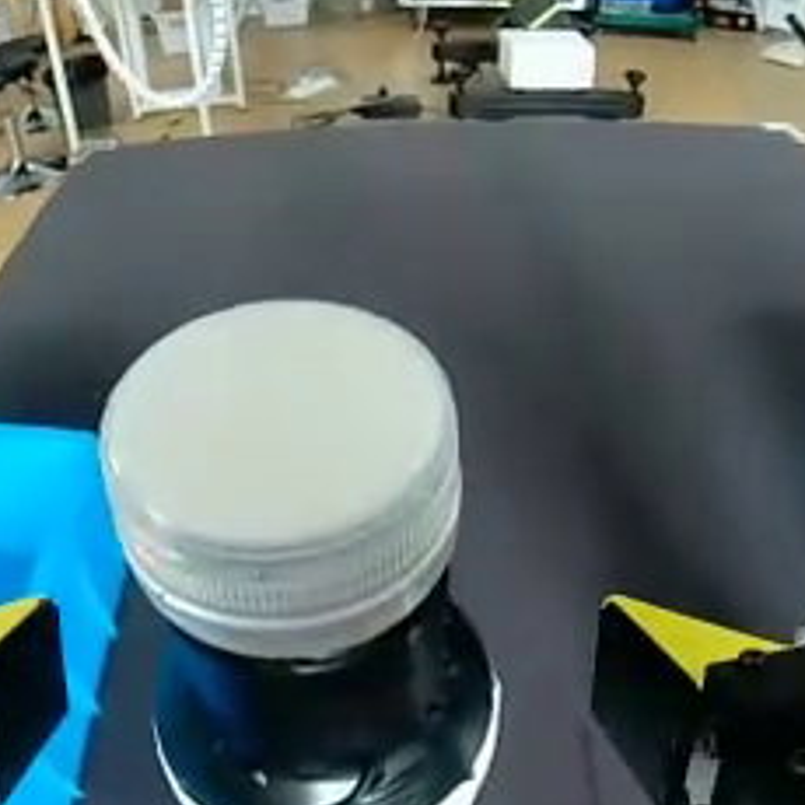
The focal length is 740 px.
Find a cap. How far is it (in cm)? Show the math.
Pixel: (281, 470)
Opposite edges: (106, 479), (460, 479)
Span in pixels = 460 − 106 = 354 px
True span ≈ 3.7 cm
Depth = focal length × true span / span in pixels = 740 × 3.7 / 354 = 7.7 cm
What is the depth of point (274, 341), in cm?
8.6
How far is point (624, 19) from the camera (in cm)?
340.4
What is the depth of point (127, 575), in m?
0.287
